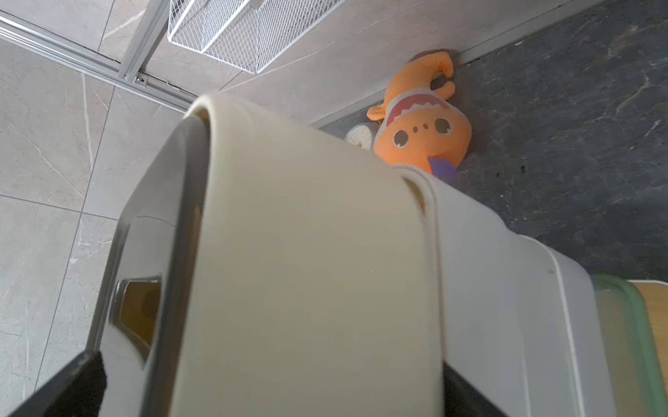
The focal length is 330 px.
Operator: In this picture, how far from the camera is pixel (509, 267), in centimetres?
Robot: 16.2 centimetres or so.
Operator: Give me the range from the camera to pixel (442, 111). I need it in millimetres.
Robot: Looks like 483 millimetres.
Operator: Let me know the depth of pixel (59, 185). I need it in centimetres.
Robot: Pixel (59, 185) sits about 52.2 centimetres away.
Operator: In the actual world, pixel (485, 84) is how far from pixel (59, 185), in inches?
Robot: 28.9 inches
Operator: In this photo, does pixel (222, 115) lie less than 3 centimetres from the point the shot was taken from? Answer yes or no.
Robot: no
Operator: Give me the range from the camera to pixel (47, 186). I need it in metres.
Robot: I'd say 0.507 metres.
